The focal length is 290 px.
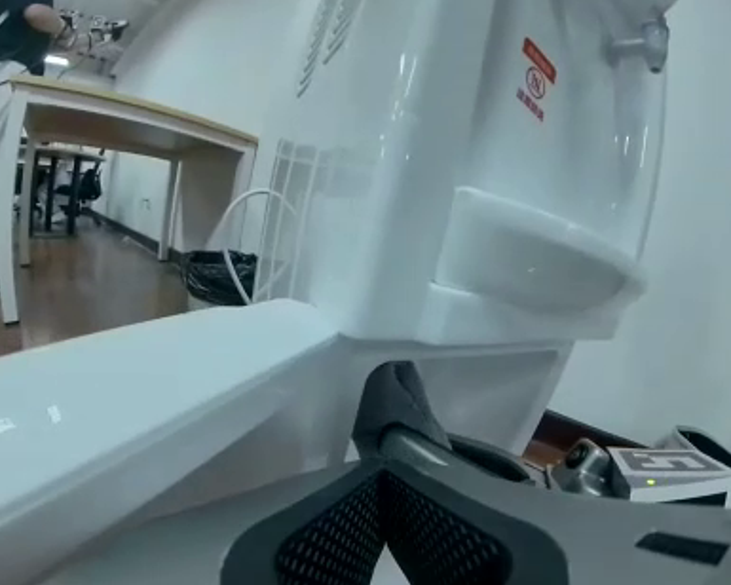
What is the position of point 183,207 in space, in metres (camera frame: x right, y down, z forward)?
(-1.026, -0.486, 1.468)

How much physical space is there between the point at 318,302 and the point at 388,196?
5.2 cm

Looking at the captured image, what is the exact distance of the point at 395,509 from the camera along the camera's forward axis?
83mm

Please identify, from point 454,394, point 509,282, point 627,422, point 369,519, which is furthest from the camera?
point 627,422

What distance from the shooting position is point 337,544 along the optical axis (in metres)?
0.067

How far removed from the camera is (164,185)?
164.9 cm

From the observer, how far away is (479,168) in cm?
11.8

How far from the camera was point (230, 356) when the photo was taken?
0.240ft

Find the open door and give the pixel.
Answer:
[69, 422]

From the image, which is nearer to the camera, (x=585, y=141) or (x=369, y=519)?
(x=369, y=519)

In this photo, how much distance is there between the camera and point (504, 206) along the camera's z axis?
0.288ft

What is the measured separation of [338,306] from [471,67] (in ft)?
0.312

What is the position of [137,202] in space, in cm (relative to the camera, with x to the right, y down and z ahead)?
(-180.5, -73.7, 193.7)

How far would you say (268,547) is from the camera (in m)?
0.050

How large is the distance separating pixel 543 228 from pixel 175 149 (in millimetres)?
1770

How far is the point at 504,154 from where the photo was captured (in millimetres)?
124

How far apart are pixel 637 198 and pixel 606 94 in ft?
0.350

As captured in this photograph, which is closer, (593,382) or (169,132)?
(593,382)
